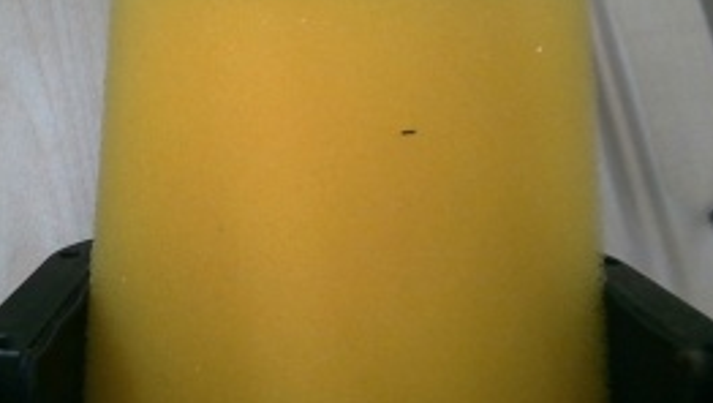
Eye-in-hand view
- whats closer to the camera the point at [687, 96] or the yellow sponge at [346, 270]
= yellow sponge at [346, 270]
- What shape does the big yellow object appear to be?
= It looks roughly rectangular.
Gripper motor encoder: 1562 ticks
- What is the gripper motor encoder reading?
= 1562 ticks
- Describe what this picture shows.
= A yellow, foam-like block with a small dark speck on it fills most of the view, with black gripper parts at the lower left and right and a pale surface behind.
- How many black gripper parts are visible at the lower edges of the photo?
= Two
